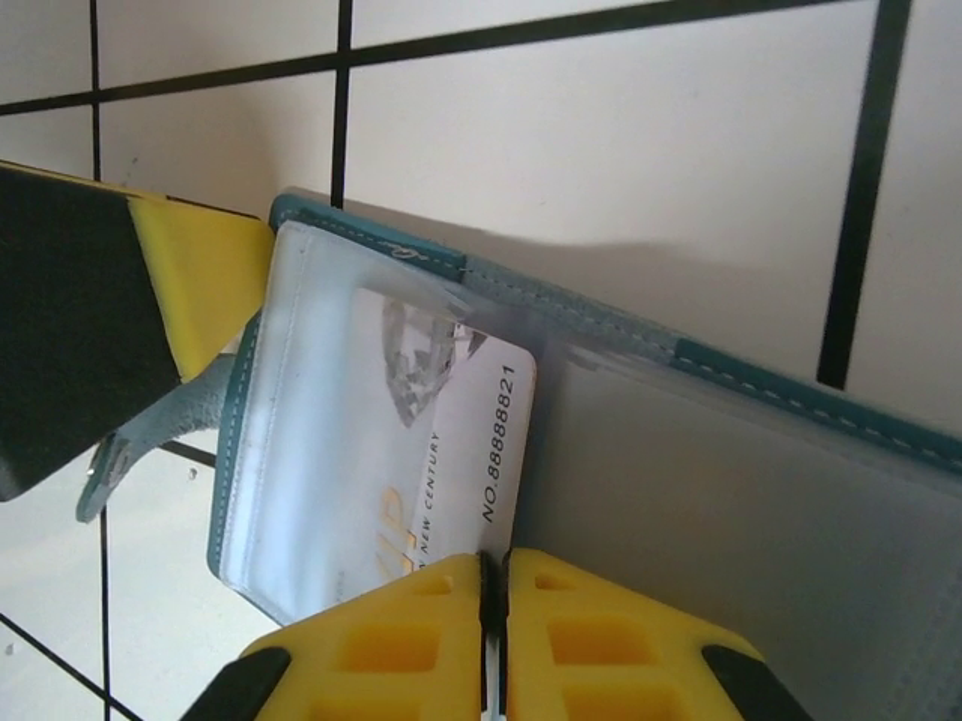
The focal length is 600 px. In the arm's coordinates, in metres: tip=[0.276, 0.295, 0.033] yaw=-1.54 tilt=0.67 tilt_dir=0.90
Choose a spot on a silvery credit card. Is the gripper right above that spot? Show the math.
Silvery credit card: at (466, 407)
Going straight down, the gripper lands at: (549, 545)
Error right in the image ≈ -0.010 m
Error up in the image ≈ 0.026 m
Image right, in the arm's axes = (cos(yaw), sin(yaw)) = (cos(-1.54), sin(-1.54)) = (0.031, -1.000)
Image up, in the arm's axes = (-sin(yaw), cos(yaw)) = (1.000, 0.031)
Move = error right * image right + error up * image up = -0.010 * (0.031, -1.000) + 0.026 * (1.000, 0.031) = (0.026, 0.011) m
Target = tip + move = (0.276, 0.295) + (0.026, 0.011) = (0.302, 0.306) m
Length of the move = sqrt(0.026^2 + 0.011^2) = 0.028 m
Lined up (within 0.02 m)? 0.028 >= 0.02, so no
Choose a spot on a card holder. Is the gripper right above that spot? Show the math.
Card holder: at (598, 311)
Going straight down, the gripper lands at: (549, 545)
Error right in the image ≈ 0.010 m
Error up in the image ≈ 0.043 m
Image right, in the arm's axes = (cos(yaw), sin(yaw)) = (cos(-1.54), sin(-1.54)) = (0.031, -1.000)
Image up, in the arm's axes = (-sin(yaw), cos(yaw)) = (1.000, 0.031)
Move = error right * image right + error up * image up = 0.010 * (0.031, -1.000) + 0.043 * (1.000, 0.031) = (0.043, -0.009) m
Target = tip + move = (0.276, 0.295) + (0.043, -0.009) = (0.319, 0.286) m
Length of the move = sqrt(0.043^2 + (-0.009)^2) = 0.044 m
Lined up (within 0.02 m)? 0.044 >= 0.02, so no
